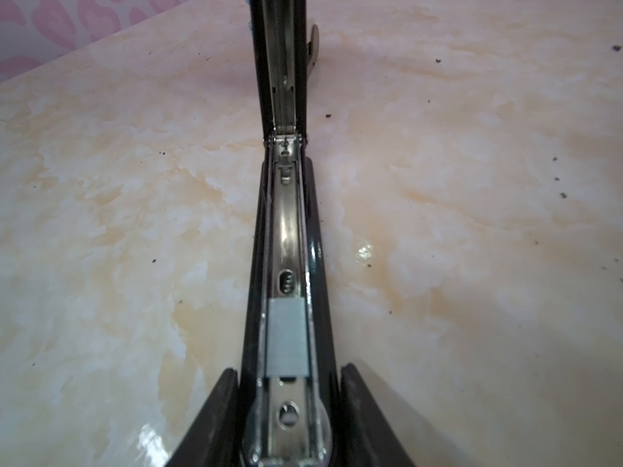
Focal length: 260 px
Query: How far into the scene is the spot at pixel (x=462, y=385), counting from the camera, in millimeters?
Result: around 99 millimeters
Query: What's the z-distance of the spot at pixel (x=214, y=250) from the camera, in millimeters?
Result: around 137 millimeters
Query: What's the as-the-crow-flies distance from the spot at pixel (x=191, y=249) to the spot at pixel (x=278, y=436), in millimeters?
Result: around 99 millimeters
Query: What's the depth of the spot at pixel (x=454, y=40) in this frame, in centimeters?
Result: around 25.5 centimeters
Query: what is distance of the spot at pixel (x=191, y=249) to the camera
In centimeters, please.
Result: around 13.8 centimeters
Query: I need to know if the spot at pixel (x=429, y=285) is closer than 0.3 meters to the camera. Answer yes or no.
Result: yes
